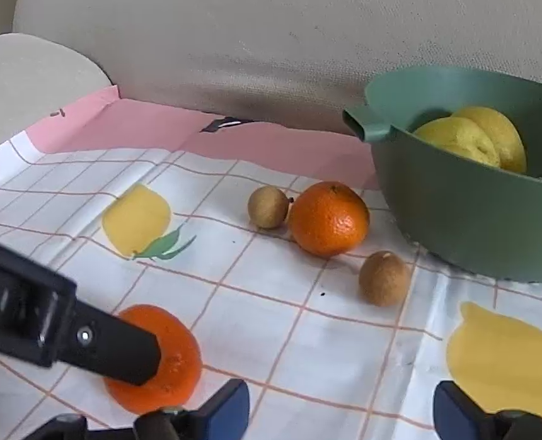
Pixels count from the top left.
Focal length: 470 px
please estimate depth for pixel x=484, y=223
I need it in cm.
around 20.6 centimetres
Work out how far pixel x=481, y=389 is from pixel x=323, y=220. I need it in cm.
around 12.0 centimetres
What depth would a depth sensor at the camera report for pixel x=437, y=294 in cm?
around 23.6 centimetres
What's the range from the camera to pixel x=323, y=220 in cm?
around 25.3 centimetres
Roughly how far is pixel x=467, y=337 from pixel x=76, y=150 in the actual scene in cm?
around 38.5 centimetres
